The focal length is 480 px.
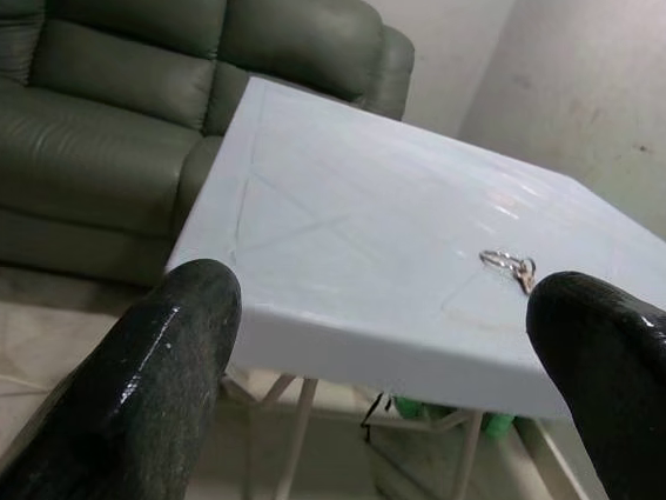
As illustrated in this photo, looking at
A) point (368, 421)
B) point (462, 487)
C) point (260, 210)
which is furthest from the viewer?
point (368, 421)

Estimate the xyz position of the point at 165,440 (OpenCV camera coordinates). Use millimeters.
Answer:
(-23, 26, 67)

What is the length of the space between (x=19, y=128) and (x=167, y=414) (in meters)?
1.100

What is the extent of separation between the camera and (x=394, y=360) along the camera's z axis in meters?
0.286

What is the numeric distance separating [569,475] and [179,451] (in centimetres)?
128.4

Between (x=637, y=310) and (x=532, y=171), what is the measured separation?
2.961 ft

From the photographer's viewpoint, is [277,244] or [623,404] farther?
[277,244]

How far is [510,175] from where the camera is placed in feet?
2.576

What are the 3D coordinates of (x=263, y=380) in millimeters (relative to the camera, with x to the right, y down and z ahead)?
(-154, 291, 1076)

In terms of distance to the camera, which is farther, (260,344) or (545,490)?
(545,490)

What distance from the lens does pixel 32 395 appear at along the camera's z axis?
3.028ft

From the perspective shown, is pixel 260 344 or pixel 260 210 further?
pixel 260 210

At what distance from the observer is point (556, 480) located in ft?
3.678

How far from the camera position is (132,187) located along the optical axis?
3.249 ft

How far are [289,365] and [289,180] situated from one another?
0.723 feet

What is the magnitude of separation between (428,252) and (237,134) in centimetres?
27.1

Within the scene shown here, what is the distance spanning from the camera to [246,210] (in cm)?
37.0

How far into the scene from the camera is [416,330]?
29.0cm

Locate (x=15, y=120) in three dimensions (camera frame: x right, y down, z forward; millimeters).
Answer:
(-635, -260, 978)

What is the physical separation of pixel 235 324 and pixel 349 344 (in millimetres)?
187

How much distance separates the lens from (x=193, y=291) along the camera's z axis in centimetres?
8.3

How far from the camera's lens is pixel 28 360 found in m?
0.972

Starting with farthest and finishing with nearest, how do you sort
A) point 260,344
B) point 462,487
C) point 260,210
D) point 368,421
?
point 368,421, point 462,487, point 260,210, point 260,344
